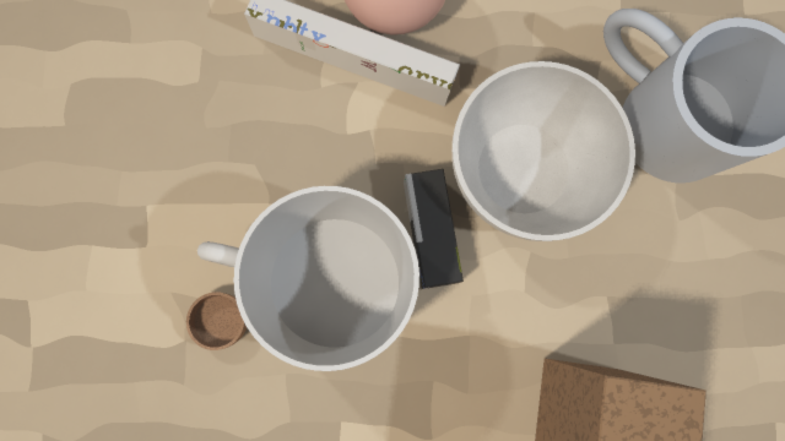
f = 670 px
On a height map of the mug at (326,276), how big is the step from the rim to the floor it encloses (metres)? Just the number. 0.071
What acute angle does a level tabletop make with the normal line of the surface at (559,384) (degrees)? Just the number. 0
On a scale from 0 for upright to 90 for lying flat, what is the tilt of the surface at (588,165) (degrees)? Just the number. 31
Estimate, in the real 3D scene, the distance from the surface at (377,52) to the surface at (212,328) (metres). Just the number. 0.192
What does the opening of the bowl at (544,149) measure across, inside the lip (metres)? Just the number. 0.096
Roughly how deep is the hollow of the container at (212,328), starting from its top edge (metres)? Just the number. 0.011
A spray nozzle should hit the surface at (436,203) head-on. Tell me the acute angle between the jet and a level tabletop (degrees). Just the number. 90
